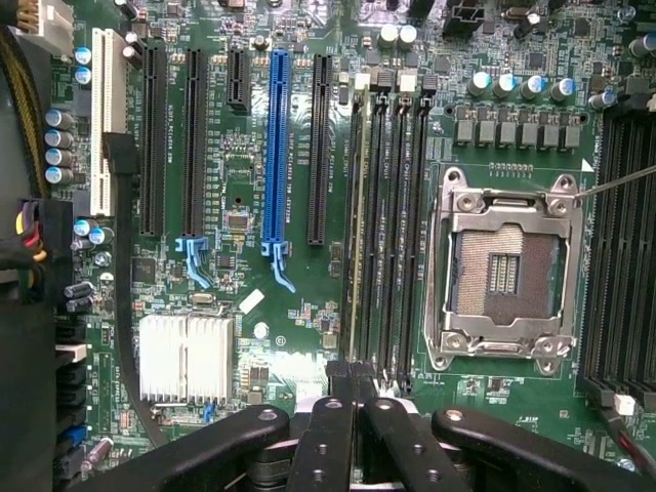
**At what distance from the camera does pixel (208, 390) appear?**
Somewhere near 20.2 centimeters.

**What depth would a depth sensor at the camera report for pixel (485, 185)?**
20.2 centimeters or so.

**What's the camera depth reading for pixel (495, 468)?**
It's about 9.2 centimeters away.

